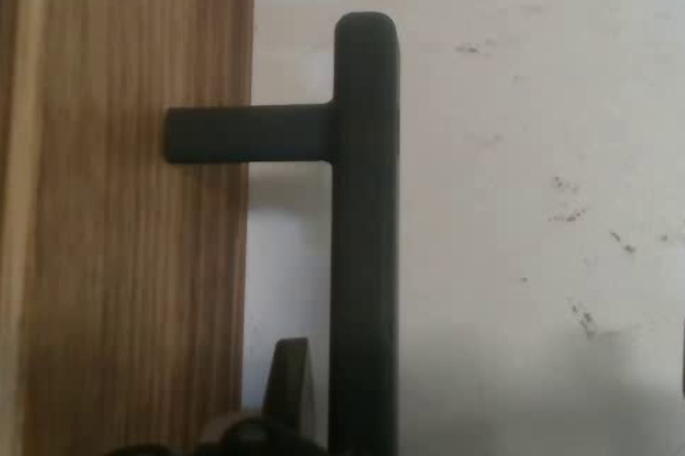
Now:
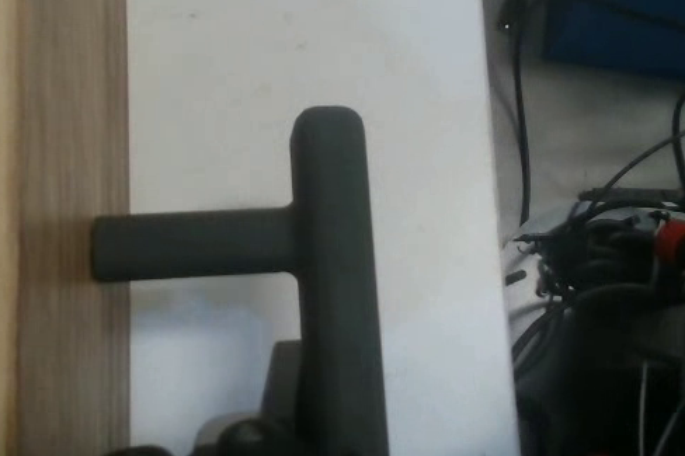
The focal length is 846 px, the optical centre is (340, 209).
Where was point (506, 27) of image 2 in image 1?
out of view
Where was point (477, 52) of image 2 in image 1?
out of view
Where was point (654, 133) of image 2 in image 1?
out of view
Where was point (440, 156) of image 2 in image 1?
out of view
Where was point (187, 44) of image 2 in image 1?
out of view
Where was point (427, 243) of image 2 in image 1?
out of view
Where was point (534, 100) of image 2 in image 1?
out of view
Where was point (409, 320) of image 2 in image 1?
out of view
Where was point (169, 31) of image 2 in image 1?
out of view
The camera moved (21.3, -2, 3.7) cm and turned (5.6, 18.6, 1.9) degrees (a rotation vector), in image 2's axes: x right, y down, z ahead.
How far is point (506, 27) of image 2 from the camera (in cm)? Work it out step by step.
In image 1: out of view, so can't triangulate
Estimated depth ≈ 86.1 cm
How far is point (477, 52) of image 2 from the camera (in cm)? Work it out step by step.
In image 1: out of view, so can't triangulate
Estimated depth ≈ 25.9 cm
